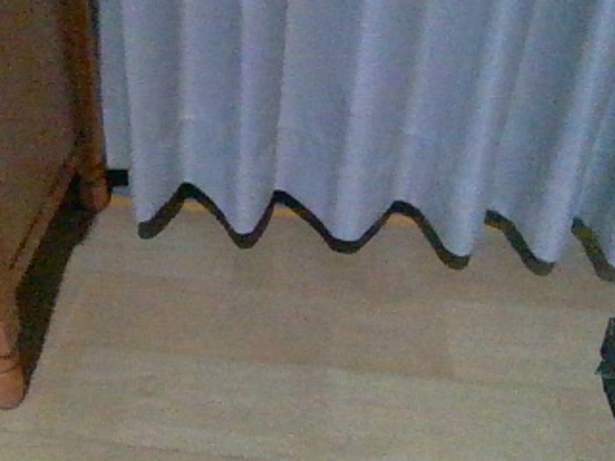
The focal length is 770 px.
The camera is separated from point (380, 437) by 762 millimetres.
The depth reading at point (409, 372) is 834 millimetres.
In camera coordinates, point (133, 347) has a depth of 831 millimetres.
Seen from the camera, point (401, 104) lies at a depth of 889 millimetres.
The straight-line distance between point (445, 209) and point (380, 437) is 313 millimetres.
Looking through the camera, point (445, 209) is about 956 millimetres away.
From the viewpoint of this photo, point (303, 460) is 731 millimetres away.
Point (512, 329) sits 898 millimetres from the camera.
